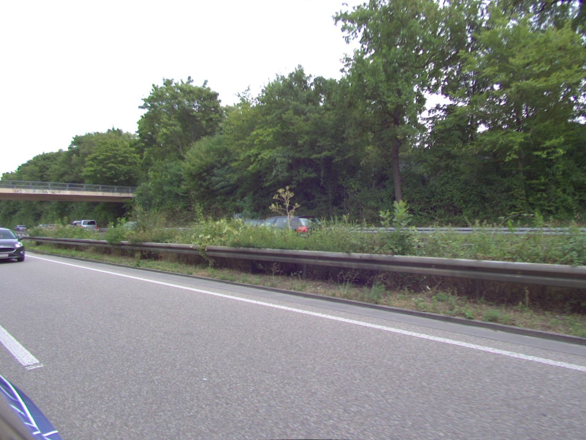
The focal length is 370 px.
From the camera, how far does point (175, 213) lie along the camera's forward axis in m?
48.8

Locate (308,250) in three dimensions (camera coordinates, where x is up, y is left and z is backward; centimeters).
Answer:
(-67, -34, -812)

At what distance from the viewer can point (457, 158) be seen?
81.9 feet

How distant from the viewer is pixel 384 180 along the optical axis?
1265 inches

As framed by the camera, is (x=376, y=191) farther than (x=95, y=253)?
Yes

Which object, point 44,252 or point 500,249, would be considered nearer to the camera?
point 500,249

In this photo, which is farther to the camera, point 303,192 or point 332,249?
point 303,192

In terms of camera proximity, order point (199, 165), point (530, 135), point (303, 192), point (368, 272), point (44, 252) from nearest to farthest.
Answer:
point (368, 272) < point (530, 135) < point (44, 252) < point (303, 192) < point (199, 165)

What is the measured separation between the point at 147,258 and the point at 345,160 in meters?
17.9

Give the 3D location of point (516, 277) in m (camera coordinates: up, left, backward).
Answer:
(-0.84, -3.34, -5.29)

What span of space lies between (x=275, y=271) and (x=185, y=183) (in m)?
35.0

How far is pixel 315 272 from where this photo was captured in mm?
9159

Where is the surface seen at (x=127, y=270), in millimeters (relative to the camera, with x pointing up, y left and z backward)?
(-1650, 5595, -12687)

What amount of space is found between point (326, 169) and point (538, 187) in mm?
14708

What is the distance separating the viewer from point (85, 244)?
1837cm

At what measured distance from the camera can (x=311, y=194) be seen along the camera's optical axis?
103ft

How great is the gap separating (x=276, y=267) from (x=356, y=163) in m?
19.9

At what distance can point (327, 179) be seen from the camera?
29.8 meters

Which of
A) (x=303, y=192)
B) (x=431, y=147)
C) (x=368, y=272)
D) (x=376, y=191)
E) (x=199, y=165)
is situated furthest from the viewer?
(x=199, y=165)

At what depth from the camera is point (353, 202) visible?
29820 mm

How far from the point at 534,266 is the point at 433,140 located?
1901 centimetres

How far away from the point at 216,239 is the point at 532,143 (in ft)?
57.0

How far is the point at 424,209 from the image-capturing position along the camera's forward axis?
81.0 ft
